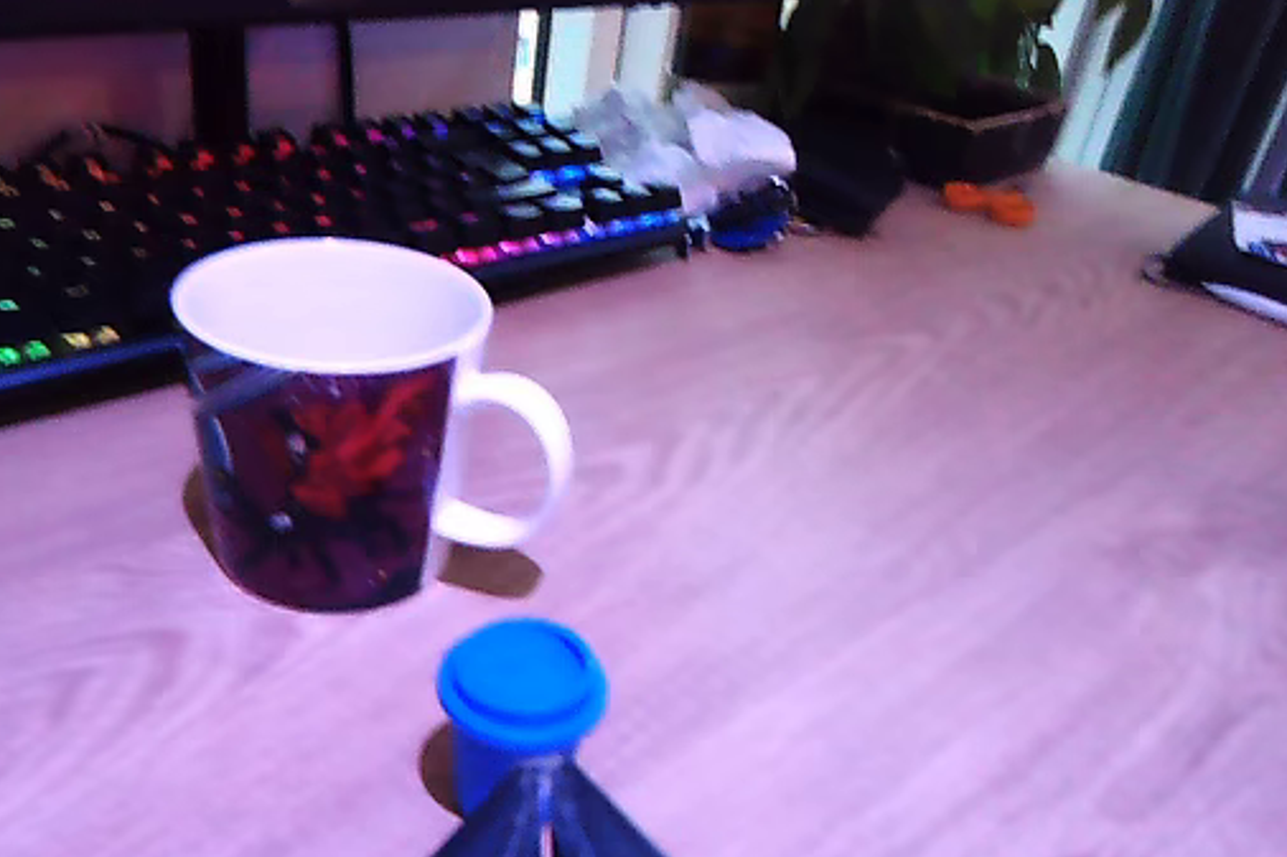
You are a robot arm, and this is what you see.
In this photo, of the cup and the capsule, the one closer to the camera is the capsule.
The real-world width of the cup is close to 93 mm.
